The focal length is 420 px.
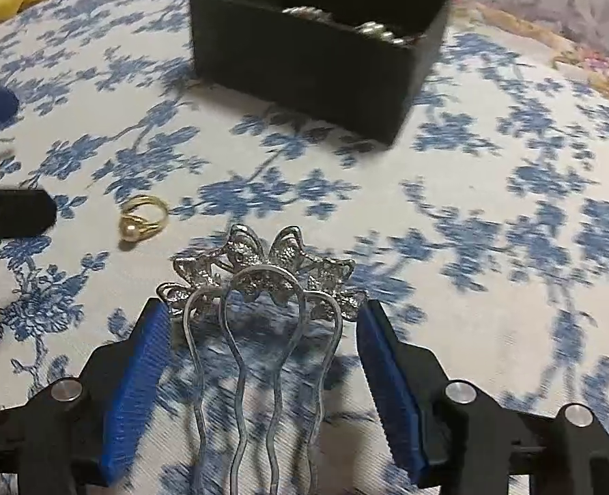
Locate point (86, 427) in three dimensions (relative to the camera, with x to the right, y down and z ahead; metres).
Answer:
(-0.039, 0.034, 0.065)

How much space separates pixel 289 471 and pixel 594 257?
0.567ft

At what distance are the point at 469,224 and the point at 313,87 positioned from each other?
0.103 meters

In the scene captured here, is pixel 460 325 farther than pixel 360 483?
Yes

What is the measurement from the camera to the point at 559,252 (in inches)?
6.95

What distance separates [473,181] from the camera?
0.656 ft

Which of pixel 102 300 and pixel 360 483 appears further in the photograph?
pixel 102 300

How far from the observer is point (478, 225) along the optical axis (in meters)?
0.183

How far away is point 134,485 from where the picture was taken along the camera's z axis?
4.26 inches

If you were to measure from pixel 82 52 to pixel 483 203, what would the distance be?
28.6 cm

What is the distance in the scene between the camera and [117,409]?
70 mm

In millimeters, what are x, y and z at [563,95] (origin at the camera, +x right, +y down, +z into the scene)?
(209, -113, 272)

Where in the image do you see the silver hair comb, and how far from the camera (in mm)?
(260, 286), 125 mm

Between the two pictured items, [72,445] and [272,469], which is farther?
[272,469]

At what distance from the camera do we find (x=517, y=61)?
0.966ft

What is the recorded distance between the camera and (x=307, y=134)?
21.1cm

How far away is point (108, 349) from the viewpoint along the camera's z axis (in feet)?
0.289

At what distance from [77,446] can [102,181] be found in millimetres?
148
